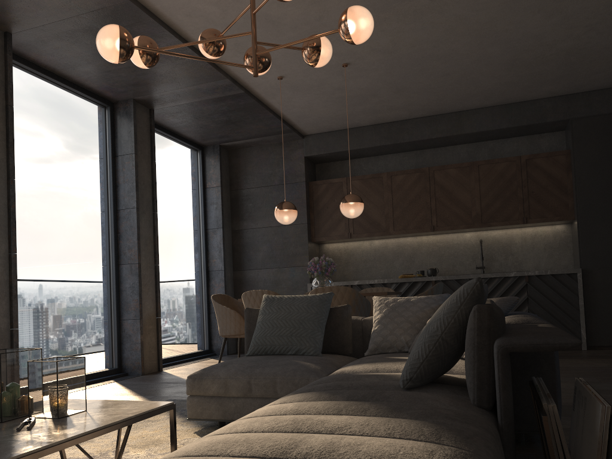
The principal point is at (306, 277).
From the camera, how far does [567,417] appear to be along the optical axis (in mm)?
2987

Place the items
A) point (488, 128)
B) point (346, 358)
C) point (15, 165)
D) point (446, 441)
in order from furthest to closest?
point (488, 128)
point (15, 165)
point (346, 358)
point (446, 441)

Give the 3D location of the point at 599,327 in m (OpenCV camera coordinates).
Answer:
(3.42, 0.58, 6.15)

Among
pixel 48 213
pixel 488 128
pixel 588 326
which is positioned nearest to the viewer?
pixel 48 213

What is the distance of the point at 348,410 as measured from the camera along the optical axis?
1.64 meters

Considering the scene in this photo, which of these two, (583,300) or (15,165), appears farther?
(583,300)

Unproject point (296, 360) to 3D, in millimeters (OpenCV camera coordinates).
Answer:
(-54, 484, 3085)

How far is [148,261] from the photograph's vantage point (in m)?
5.90

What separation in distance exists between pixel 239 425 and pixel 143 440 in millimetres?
1504

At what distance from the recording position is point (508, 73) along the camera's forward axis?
5.65 metres

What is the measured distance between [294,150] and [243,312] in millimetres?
2844

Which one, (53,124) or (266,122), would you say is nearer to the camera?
(53,124)

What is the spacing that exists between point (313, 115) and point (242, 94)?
3.91ft

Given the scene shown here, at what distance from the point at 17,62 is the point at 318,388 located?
4.34 m

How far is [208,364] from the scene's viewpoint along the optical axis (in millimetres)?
6368

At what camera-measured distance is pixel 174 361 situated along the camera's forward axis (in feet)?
21.8

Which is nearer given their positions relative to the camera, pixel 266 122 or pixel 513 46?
pixel 513 46

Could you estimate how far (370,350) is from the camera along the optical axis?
10.8 ft

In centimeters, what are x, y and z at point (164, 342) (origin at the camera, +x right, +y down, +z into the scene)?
(-175, 80, 655)

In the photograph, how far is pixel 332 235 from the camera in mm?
7444

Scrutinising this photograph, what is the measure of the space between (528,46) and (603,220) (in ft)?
7.67

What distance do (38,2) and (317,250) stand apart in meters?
4.71

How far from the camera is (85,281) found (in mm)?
5337
